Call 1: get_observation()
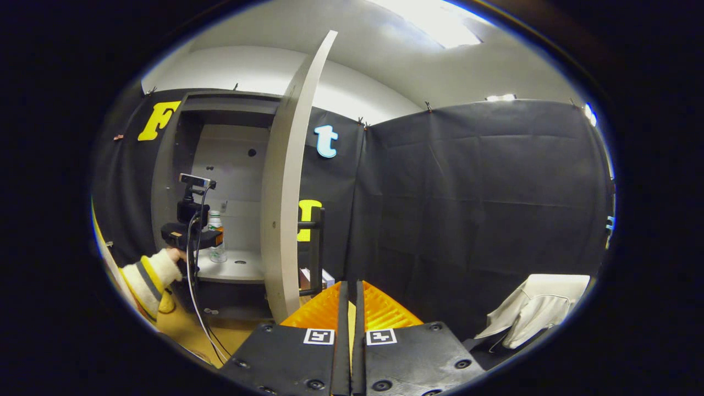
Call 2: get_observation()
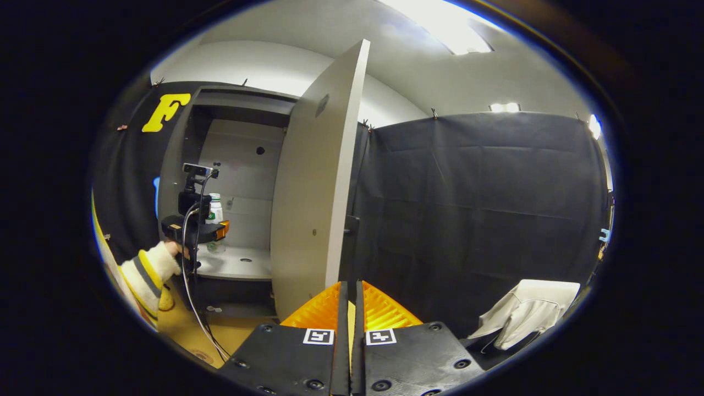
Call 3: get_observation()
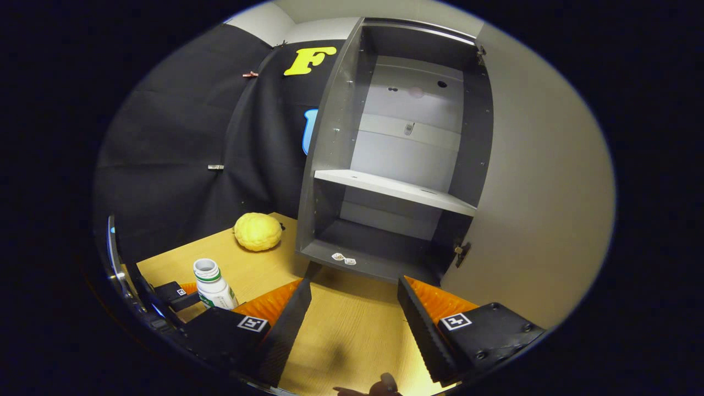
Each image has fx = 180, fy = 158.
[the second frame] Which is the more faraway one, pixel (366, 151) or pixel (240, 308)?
Pixel (366, 151).

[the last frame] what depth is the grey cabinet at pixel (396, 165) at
Approximately 55.7 cm.

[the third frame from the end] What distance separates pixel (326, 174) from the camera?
Approximately 119.7 cm.

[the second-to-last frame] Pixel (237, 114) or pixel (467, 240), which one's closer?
Pixel (237, 114).

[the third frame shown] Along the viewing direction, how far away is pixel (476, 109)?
Approximately 35.0 cm.

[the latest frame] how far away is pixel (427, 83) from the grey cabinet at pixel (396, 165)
Approximately 40.7 cm.

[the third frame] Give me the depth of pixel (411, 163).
Approximately 54.5 cm.

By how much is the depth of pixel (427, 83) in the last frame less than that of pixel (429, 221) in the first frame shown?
42.3 cm.

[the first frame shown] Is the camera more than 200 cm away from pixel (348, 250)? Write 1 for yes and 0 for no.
0

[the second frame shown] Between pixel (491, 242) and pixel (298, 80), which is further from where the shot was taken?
Pixel (298, 80).

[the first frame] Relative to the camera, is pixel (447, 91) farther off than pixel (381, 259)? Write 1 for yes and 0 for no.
1

